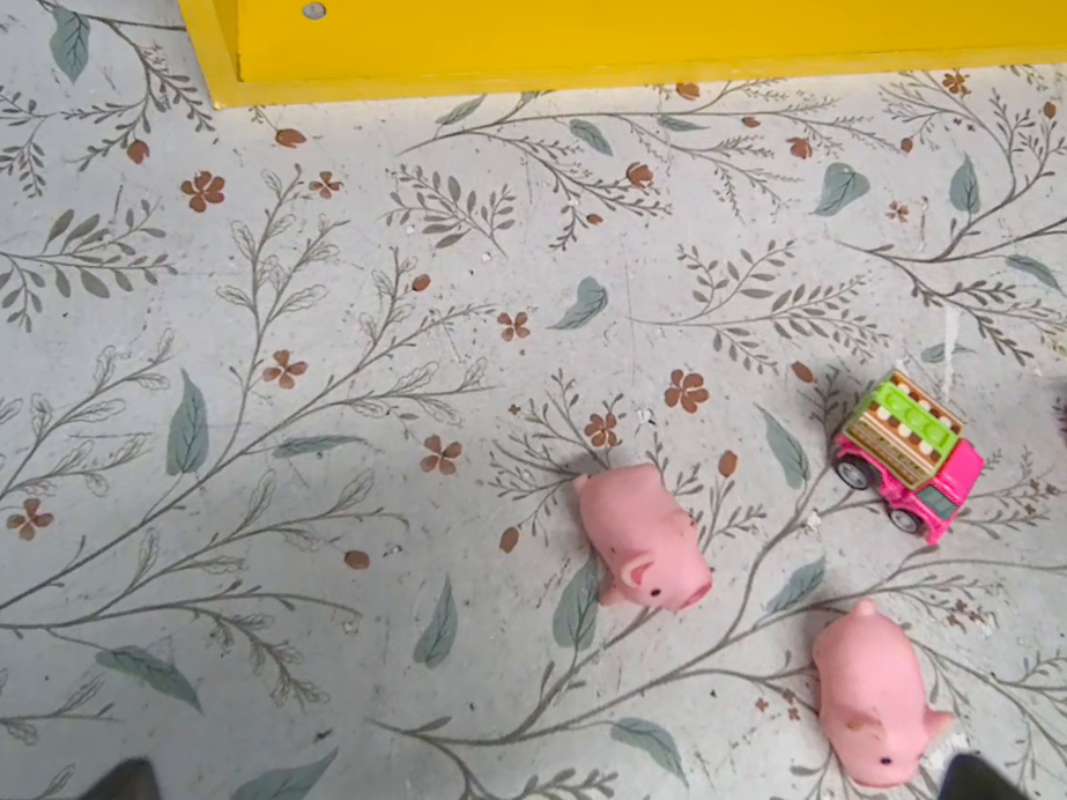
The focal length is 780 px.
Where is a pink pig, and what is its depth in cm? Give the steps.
Pixel: (882, 720)
Edge pixels: (823, 727), (920, 670)
Span in pixels = √((920 − 823)² + (727 − 670)²) = 113 px
Real span ≈ 3.3 cm
Distance from the camera = focal length × real span / span in pixels = 780 × 3.3 / 113 = 22.8 cm
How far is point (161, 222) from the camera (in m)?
0.292
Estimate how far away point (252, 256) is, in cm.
29.0
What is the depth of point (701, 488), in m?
0.276
